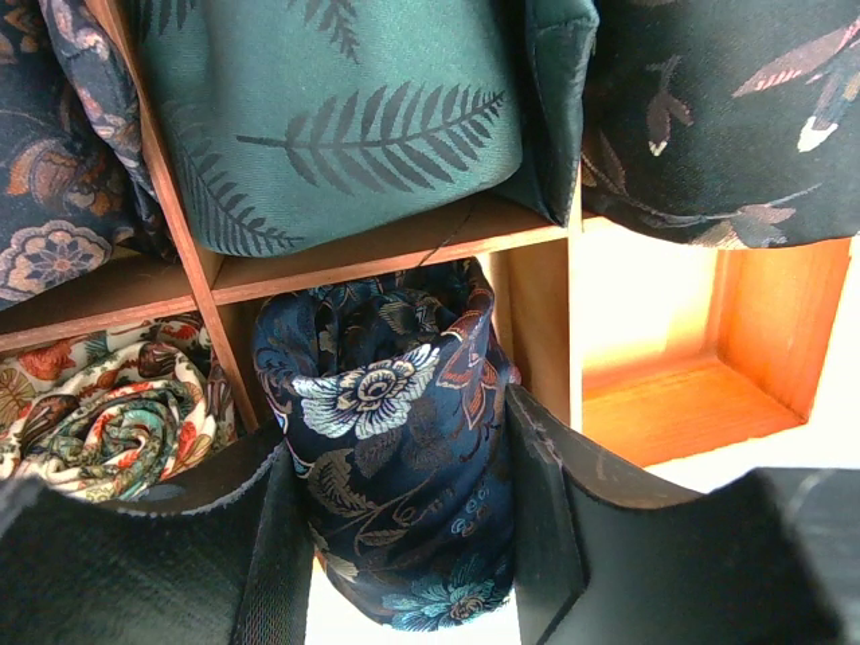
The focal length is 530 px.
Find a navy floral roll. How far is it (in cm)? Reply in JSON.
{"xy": [383, 372], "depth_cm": 9.7}
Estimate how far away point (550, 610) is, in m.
0.083
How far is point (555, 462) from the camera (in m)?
0.087
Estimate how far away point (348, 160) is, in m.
0.077
